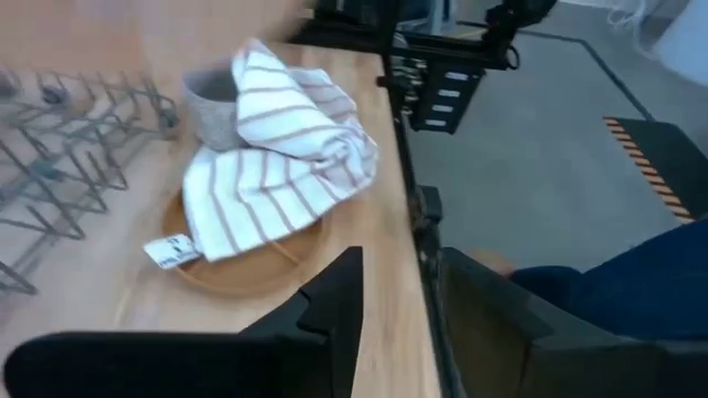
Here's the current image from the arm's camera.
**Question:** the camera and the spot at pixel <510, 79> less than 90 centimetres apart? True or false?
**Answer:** false

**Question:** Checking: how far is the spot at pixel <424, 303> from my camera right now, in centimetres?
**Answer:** The spot at pixel <424, 303> sits about 41.3 centimetres away.

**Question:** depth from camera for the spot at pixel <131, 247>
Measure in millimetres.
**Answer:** About 393 millimetres.

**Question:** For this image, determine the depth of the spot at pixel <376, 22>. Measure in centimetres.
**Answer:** The spot at pixel <376, 22> sits about 73.4 centimetres away.

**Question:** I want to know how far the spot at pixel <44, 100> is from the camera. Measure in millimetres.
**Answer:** Around 498 millimetres.

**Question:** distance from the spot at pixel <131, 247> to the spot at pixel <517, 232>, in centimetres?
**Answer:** It comes to 139.4 centimetres.

